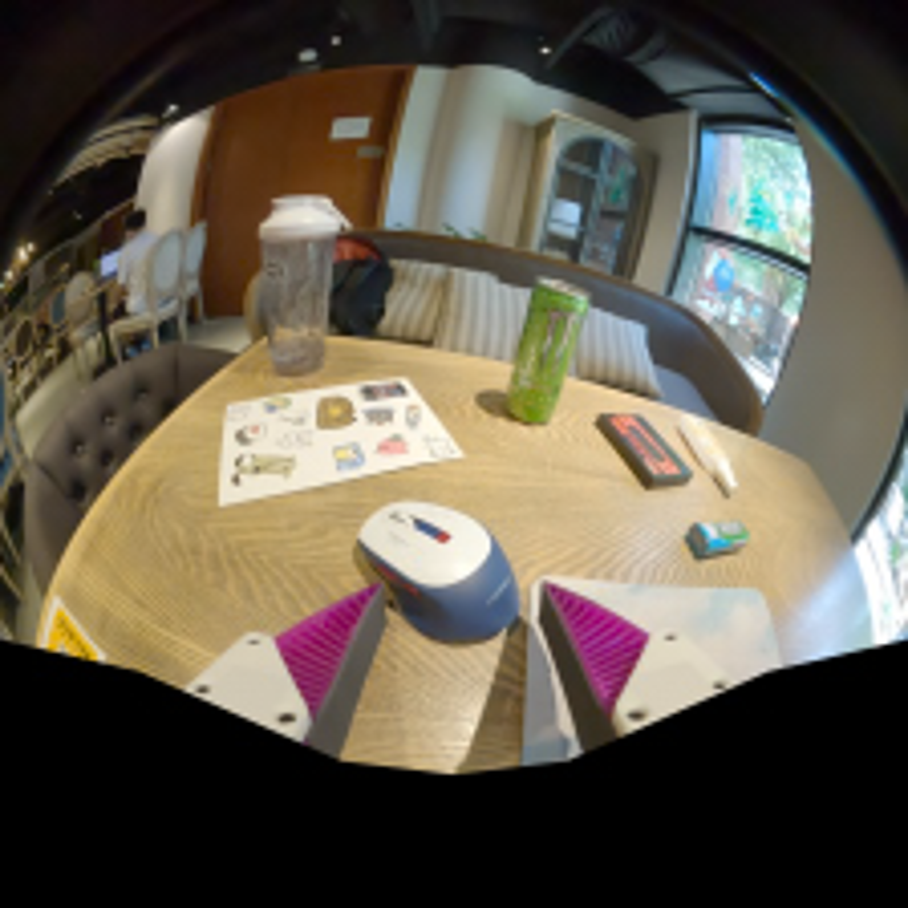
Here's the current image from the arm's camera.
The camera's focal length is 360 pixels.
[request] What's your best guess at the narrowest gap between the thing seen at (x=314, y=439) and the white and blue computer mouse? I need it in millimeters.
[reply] 62
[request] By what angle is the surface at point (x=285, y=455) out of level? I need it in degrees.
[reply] 0
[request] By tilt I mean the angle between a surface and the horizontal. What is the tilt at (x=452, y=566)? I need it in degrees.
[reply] 4
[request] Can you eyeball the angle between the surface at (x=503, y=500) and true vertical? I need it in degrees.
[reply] 90
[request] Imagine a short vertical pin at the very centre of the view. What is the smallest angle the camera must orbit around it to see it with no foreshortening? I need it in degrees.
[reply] 39
